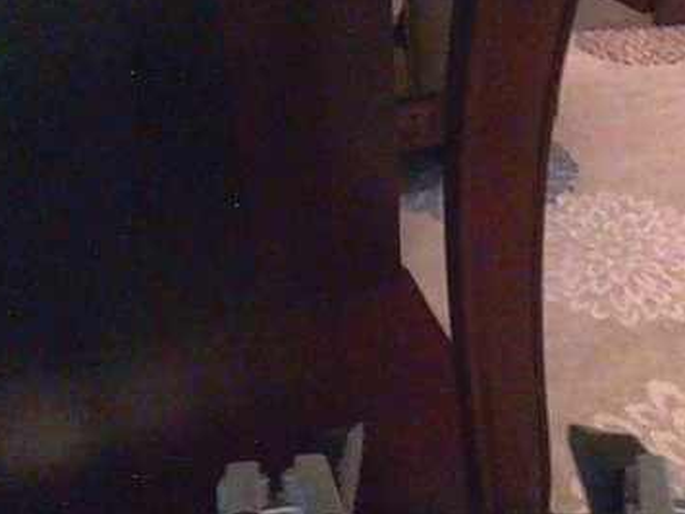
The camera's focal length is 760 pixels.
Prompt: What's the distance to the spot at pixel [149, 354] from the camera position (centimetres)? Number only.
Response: 83.3

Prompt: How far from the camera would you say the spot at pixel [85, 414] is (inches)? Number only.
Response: 32.2

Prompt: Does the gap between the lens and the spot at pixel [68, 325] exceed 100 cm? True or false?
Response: false

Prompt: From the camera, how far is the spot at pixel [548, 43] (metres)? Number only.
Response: 0.442

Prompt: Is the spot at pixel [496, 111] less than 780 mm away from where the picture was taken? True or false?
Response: true

